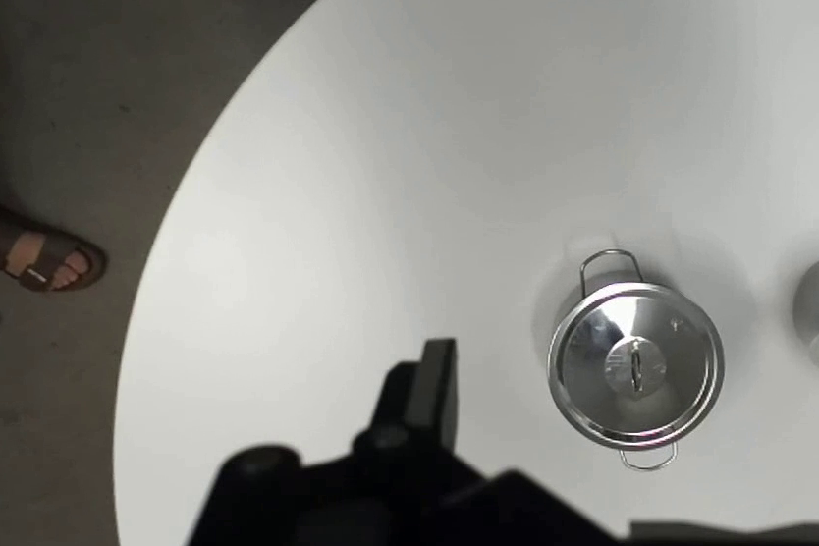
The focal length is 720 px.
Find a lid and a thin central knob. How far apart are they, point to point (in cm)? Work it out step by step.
Lid: pixel (589, 370), depth ≈ 42.3 cm
Thin central knob: pixel (635, 365), depth ≈ 41.9 cm
Gap across the image ≈ 2.7 cm
Depth gap = 42.3 - 41.9 = 0.4 cm
Distance = √(gap across the image² + depth gap²) = √(2.7² + 0.4²) = 2.7 cm
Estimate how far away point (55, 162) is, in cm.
124.5
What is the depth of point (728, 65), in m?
0.456
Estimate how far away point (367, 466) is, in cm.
10.9
